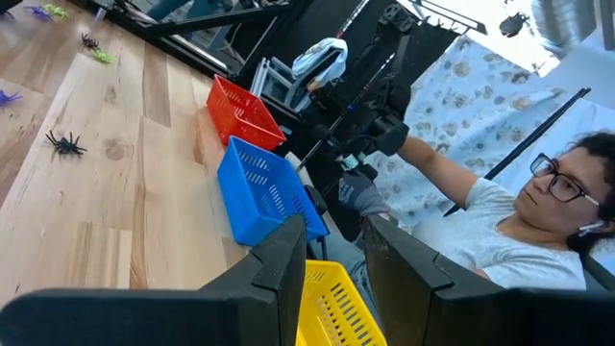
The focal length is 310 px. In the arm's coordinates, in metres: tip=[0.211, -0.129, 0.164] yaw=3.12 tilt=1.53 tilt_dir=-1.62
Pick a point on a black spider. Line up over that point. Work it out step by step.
Black spider: at (64, 145)
Going straight down, the gripper lands: below the image
Error right in the image ≈ -0.179 m
Error up in the image ≈ 0.193 m
Image right, in the arm's axes = (cos(yaw), sin(yaw)) = (cos(3.12), sin(3.12)) = (-1.000, 0.022)
Image up, in the arm's axes = (-sin(yaw), cos(yaw)) = (-0.022, -1.000)
Move = error right × image right + error up × image up = -0.179 × (-1.000, 0.022) + 0.193 × (-0.022, -1.000) = (0.175, -0.197) m
Target = tip + move = (0.211, -0.129) + (0.175, -0.197) = (0.386, -0.326) m
Length of the move = √(0.175² + (-0.197)²) = 0.264 m
Lined up before moving (within 0.02 m)? 0.264 ≥ 0.02, so no
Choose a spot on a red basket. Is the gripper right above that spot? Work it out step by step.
Red basket: at (235, 120)
Going straight down, the gripper lands: below the image
Error right in the image ≈ -0.072 m
Error up in the image ≈ 0.402 m
Image right, in the arm's axes = (cos(yaw), sin(yaw)) = (cos(3.12), sin(3.12)) = (-1.000, 0.022)
Image up, in the arm's axes = (-sin(yaw), cos(yaw)) = (-0.022, -1.000)
Move = error right × image right + error up × image up = -0.072 × (-1.000, 0.022) + 0.402 × (-0.022, -1.000) = (0.063, -0.404) m
Target = tip + move = (0.211, -0.129) + (0.063, -0.404) = (0.274, -0.533) m
Length of the move = √(0.063² + (-0.404)²) = 0.409 m
Lined up (within 0.02 m)? 0.409 ≥ 0.02, so no
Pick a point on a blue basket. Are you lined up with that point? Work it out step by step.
Blue basket: at (265, 197)
Going straight down, the gripper lands: below the image
Error right in the image ≈ 0.033 m
Error up in the image ≈ 0.332 m
Image right, in the arm's axes = (cos(yaw), sin(yaw)) = (cos(3.12), sin(3.12)) = (-1.000, 0.022)
Image up, in the arm's axes = (-sin(yaw), cos(yaw)) = (-0.022, -1.000)
Move = error right × image right + error up × image up = 0.033 × (-1.000, 0.022) + 0.332 × (-0.022, -1.000) = (-0.040, -0.331) m
Target = tip + move = (0.211, -0.129) + (-0.040, -0.331) = (0.171, -0.460) m
Length of the move = √((-0.040)² + (-0.331)²) = 0.333 m
Lined up (within 0.02 m)? 0.333 ≥ 0.02, so no
